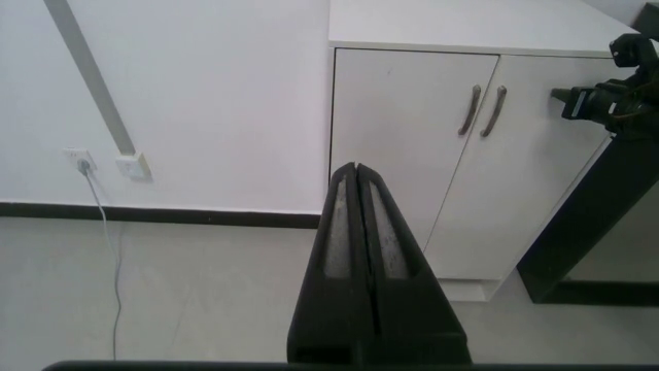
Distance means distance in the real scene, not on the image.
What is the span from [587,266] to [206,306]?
41.29 inches

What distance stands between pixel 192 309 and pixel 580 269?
3.532 feet

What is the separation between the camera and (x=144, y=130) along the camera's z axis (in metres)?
0.884

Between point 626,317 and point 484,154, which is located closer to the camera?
point 484,154

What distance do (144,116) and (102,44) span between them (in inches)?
7.22

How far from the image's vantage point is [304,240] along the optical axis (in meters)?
1.121

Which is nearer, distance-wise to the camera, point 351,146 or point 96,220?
point 351,146

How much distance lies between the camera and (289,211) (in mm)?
1106

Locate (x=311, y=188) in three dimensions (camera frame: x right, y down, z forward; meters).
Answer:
(-0.052, -0.003, 1.033)

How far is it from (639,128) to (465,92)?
0.210 m

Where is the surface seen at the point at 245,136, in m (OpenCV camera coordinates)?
(-0.220, -0.139, 0.897)

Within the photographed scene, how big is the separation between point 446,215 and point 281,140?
0.457 meters

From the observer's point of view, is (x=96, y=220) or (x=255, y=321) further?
(x=96, y=220)

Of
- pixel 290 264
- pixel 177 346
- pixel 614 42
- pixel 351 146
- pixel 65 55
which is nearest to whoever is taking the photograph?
pixel 614 42

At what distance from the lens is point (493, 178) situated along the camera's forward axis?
63.9 centimetres

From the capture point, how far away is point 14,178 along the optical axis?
3.362 ft

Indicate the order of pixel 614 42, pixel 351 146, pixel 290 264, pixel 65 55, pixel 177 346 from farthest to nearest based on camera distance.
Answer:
pixel 290 264
pixel 177 346
pixel 65 55
pixel 351 146
pixel 614 42

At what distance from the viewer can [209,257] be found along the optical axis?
1.064 meters

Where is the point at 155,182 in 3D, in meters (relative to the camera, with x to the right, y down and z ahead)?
(-0.522, -0.018, 1.020)

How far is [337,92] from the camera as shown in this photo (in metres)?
0.503

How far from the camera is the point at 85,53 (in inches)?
28.97

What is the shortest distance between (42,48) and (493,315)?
1322 millimetres

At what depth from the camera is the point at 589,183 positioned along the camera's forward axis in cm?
74.3
